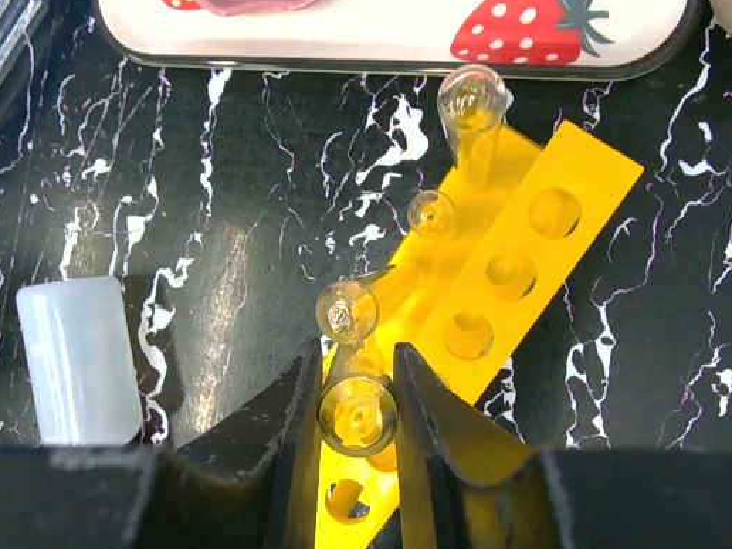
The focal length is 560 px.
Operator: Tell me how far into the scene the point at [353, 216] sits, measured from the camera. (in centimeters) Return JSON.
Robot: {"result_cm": 34.1}
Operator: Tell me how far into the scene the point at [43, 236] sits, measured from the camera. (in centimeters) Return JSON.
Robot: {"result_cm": 38.1}
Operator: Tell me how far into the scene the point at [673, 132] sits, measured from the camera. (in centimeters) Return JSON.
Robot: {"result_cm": 30.7}
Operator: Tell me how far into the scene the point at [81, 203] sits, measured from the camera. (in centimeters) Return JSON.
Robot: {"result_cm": 37.4}
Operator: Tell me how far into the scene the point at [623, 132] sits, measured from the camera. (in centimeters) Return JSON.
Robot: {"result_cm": 31.1}
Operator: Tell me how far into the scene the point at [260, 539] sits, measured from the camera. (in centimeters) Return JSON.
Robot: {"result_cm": 6.0}
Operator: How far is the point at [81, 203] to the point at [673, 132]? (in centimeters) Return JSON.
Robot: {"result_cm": 37.1}
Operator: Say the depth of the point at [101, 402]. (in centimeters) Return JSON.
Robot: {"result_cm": 32.8}
